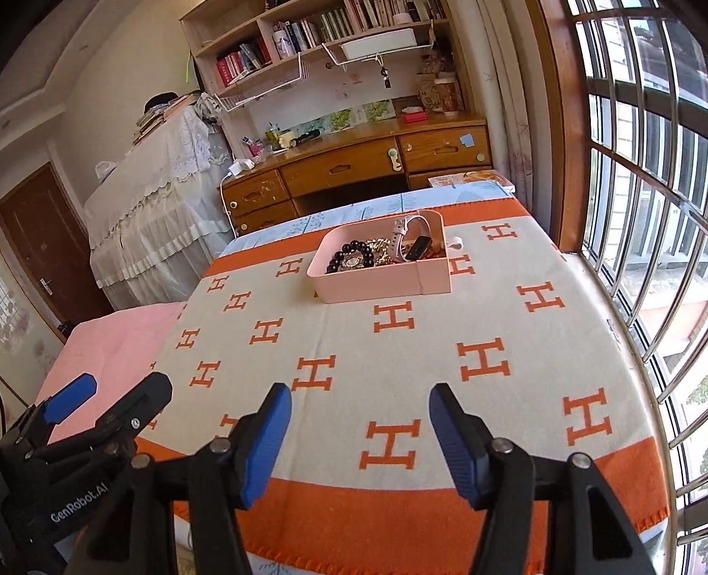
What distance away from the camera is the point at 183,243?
4.251ft

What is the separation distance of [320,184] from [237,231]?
0.509 meters

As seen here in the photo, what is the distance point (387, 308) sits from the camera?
1.110 ft

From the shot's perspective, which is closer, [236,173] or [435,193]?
[435,193]

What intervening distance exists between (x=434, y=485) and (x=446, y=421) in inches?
5.16

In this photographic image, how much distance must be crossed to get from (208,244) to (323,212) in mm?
918

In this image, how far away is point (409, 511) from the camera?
0.162m

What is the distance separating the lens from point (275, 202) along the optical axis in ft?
3.977

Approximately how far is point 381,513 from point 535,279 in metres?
0.300

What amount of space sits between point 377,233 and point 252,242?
34.5 cm

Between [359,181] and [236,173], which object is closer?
[359,181]

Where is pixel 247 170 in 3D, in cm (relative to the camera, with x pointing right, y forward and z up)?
(-49.9, 122.2, 55.9)

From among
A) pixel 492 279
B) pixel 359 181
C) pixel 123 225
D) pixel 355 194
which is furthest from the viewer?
pixel 123 225

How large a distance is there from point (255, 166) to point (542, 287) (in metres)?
1.280

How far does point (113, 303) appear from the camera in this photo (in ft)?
5.827

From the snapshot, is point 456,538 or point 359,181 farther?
point 359,181

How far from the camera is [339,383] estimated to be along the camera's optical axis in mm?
276

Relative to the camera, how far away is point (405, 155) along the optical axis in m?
0.992

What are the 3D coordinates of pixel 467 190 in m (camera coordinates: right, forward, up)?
(0.228, 0.534, 0.203)

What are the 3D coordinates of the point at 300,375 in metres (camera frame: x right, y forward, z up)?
(-0.058, 0.298, -0.095)

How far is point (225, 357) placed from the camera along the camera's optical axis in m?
0.361

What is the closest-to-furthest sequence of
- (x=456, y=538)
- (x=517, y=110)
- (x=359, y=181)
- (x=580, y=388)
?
(x=456, y=538) < (x=580, y=388) < (x=517, y=110) < (x=359, y=181)

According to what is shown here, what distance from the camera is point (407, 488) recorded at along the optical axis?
0.580 ft
